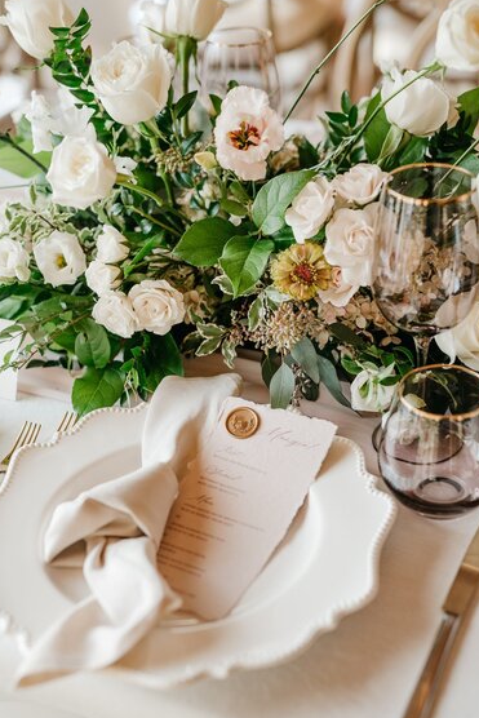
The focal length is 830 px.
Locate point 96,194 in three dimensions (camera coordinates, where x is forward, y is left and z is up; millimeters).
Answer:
(891, 155, 178)

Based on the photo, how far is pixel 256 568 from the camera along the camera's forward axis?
766 mm

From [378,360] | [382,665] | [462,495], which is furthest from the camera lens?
[378,360]

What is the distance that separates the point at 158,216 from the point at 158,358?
0.19 meters

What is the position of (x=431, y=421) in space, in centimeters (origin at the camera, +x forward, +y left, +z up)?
(76, -18, -6)

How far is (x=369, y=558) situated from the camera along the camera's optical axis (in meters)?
0.73

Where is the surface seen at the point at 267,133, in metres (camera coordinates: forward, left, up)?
(0.88, -0.03, 0.24)

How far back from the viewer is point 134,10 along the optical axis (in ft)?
7.83

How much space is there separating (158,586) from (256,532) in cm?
15

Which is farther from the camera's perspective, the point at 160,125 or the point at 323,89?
the point at 323,89

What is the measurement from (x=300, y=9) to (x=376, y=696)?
6.41 ft

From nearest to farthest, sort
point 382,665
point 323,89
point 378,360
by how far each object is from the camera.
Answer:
point 382,665 < point 378,360 < point 323,89

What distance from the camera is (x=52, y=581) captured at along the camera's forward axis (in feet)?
2.40

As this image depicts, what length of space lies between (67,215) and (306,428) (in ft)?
1.30

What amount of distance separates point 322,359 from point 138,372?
0.22 m

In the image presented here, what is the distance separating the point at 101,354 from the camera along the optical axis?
1.00 meters

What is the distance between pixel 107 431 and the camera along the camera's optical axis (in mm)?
912

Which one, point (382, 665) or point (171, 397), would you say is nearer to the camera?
point (382, 665)

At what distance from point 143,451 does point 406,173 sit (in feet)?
1.32

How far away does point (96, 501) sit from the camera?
2.48 feet

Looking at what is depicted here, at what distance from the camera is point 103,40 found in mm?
2602

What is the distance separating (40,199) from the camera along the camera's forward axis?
1.09m

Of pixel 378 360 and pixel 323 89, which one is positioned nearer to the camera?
pixel 378 360
